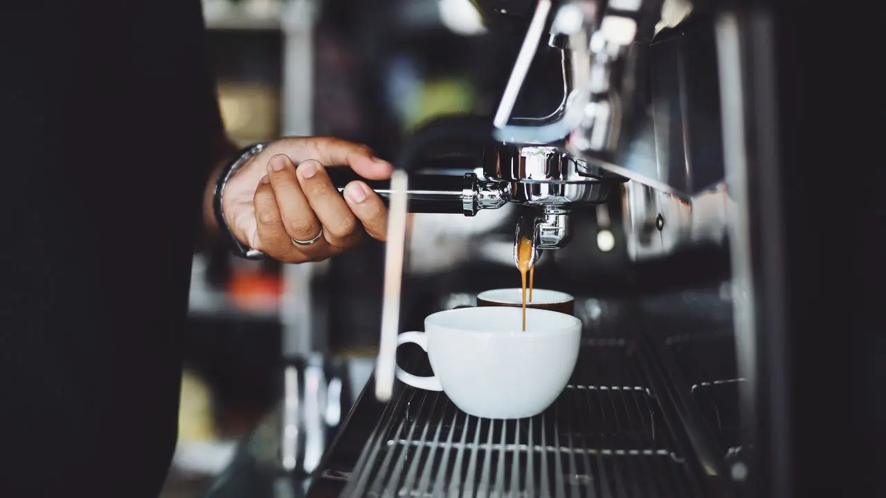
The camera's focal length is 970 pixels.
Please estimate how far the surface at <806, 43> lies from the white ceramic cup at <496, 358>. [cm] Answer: about 24.9 centimetres
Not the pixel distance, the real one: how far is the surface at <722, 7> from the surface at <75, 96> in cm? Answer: about 52.7 centimetres
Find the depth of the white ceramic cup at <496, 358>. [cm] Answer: about 57.6 centimetres
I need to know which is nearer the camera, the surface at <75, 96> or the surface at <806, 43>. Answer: the surface at <806, 43>
